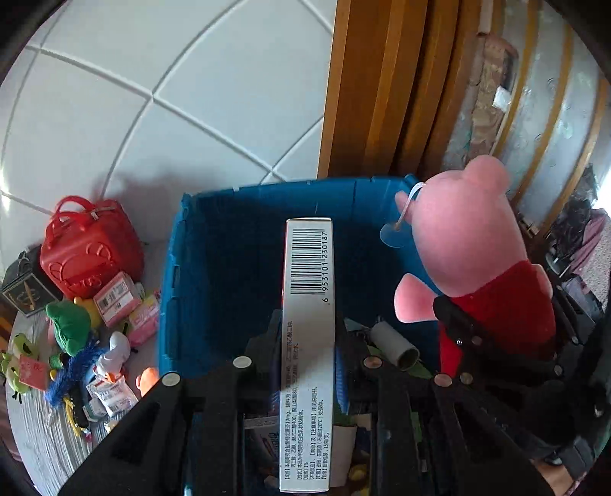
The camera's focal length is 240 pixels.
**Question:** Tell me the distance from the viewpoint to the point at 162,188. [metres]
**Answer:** From the viewpoint of this photo, the point at 162,188 is 0.548 m away.

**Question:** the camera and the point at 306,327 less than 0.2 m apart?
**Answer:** Yep.

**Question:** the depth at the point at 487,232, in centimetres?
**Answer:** The point at 487,232 has a depth from the camera of 13.0 cm.

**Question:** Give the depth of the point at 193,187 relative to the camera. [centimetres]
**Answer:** Looking through the camera, the point at 193,187 is about 59.6 cm away.

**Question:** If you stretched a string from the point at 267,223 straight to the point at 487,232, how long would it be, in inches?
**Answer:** The point at 267,223 and the point at 487,232 sit about 13.5 in from each other.

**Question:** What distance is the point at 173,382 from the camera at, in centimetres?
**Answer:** From the lens, the point at 173,382 is about 6.3 cm away.

